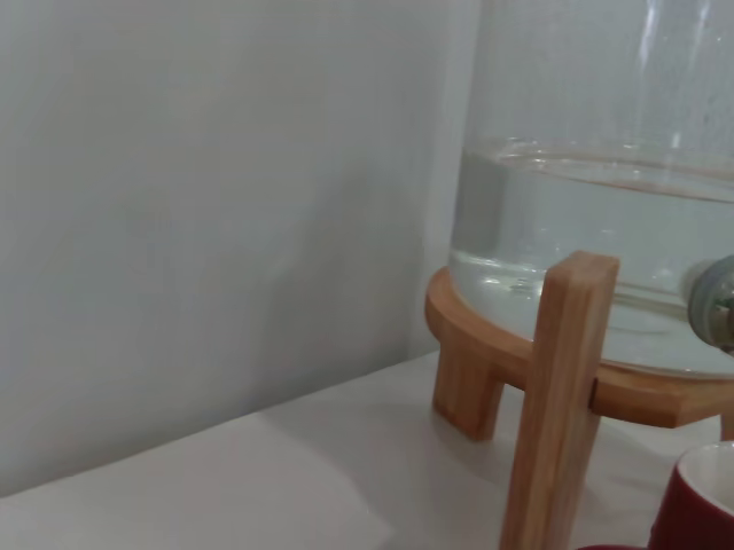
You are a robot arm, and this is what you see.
Pixel 544,525 lies at a distance from the faucet near 716,301 of about 87 mm.
From the lens, the faucet near 716,301 is about 216 mm away.
Pixel 586,366 is at a depth of 215 mm.
The depth of pixel 407,338 is 467 mm.
The distance of pixel 439,101 from pixel 325,202 is about 99 mm.
The straight-line distance between pixel 130,425 and pixel 586,366 is 226 mm.
